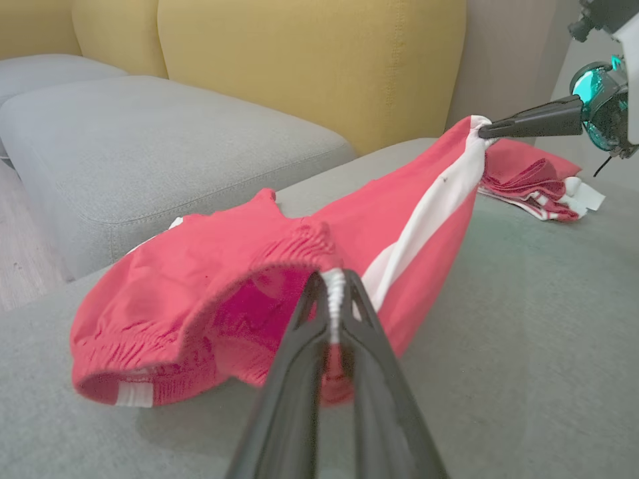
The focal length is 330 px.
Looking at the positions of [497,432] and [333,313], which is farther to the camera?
[497,432]

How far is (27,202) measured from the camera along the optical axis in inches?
45.94

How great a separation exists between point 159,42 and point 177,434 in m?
1.581

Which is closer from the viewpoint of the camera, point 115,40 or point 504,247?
point 504,247

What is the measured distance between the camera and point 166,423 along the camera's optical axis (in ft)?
0.588

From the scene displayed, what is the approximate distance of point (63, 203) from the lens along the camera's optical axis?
20.16 inches

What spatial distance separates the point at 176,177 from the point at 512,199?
48.1cm

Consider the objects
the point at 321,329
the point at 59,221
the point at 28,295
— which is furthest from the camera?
the point at 28,295

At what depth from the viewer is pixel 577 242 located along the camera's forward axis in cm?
33.3

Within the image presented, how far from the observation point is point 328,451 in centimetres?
16.6

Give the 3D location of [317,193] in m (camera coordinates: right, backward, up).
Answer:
(-0.003, -0.425, 0.059)

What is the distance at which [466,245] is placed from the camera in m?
0.313

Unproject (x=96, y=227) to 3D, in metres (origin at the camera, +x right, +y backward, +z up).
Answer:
(-0.311, -0.460, 0.017)

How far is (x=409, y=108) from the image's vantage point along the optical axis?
0.750 m

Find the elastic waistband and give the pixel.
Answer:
(186,332)

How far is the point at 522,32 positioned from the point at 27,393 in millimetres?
1016

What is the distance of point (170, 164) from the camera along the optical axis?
548mm

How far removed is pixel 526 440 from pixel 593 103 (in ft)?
0.821
